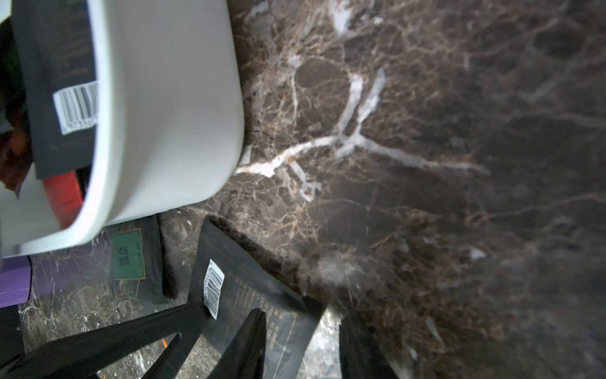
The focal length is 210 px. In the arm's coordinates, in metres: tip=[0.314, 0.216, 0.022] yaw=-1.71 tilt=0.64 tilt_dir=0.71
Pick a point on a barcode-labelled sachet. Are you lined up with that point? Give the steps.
Barcode-labelled sachet: at (62, 82)
Going straight down, the gripper lands at: (311, 303)
Gap right in the picture ≈ -0.086 m
Gap up in the picture ≈ 0.094 m
Picture right, in the arm's axes = (cos(yaw), sin(yaw)) = (cos(-1.71), sin(-1.71)) = (-0.139, -0.990)
Picture up, in the arm's axes = (-sin(yaw), cos(yaw)) = (0.990, -0.139)
Move = gap right × picture right + gap up × picture up = -0.086 × (-0.139, -0.990) + 0.094 × (0.990, -0.139) = (0.105, 0.072) m
New position = tip + move = (0.314, 0.216) + (0.105, 0.072) = (0.419, 0.288) m
Length of the move = √(0.105² + 0.072²) = 0.127 m
Lined up (within 0.02 m)? 0.127 ≥ 0.02, so no
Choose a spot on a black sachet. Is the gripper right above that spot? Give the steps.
Black sachet: at (249, 285)
Going straight down, the gripper lands at: (311, 303)
Gap right in the picture ≈ -0.036 m
Gap up in the picture ≈ 0.003 m
Picture right, in the arm's axes = (cos(yaw), sin(yaw)) = (cos(-1.71), sin(-1.71)) = (-0.139, -0.990)
Picture up, in the arm's axes = (-sin(yaw), cos(yaw)) = (0.990, -0.139)
Move = gap right × picture right + gap up × picture up = -0.036 × (-0.139, -0.990) + 0.003 × (0.990, -0.139) = (0.008, 0.035) m
New position = tip + move = (0.314, 0.216) + (0.008, 0.035) = (0.322, 0.251) m
Length of the move = √(0.008² + 0.035²) = 0.036 m
Lined up (within 0.02 m)? 0.036 ≥ 0.02, so no
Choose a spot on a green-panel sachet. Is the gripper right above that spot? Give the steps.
Green-panel sachet: at (128, 257)
Going straight down, the gripper lands at: (311, 303)
Gap right in the picture ≈ -0.161 m
Gap up in the picture ≈ -0.002 m
Picture right, in the arm's axes = (cos(yaw), sin(yaw)) = (cos(-1.71), sin(-1.71)) = (-0.139, -0.990)
Picture up, in the arm's axes = (-sin(yaw), cos(yaw)) = (0.990, -0.139)
Move = gap right × picture right + gap up × picture up = -0.161 × (-0.139, -0.990) + (-0.002) × (0.990, -0.139) = (0.020, 0.160) m
New position = tip + move = (0.314, 0.216) + (0.020, 0.160) = (0.334, 0.376) m
Length of the move = √(0.020² + 0.160²) = 0.161 m
Lined up (within 0.02 m)? 0.161 ≥ 0.02, so no
